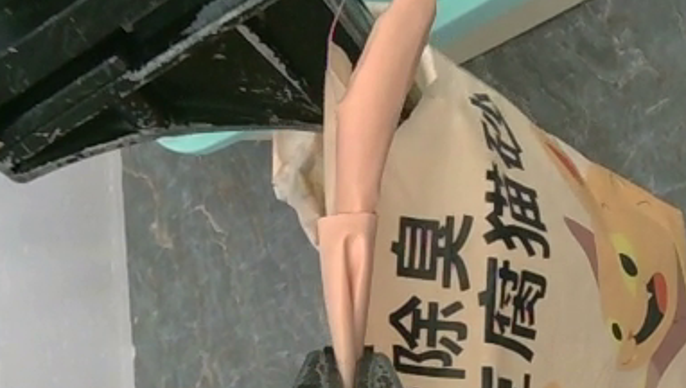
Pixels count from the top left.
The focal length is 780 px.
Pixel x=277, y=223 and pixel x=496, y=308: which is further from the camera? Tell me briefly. Pixel x=277, y=223 is the farther one.
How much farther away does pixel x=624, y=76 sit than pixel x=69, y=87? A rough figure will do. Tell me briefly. That's about 205 millimetres.
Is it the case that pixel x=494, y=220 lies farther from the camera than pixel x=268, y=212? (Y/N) N
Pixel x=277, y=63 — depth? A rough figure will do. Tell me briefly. 211 millimetres or so.
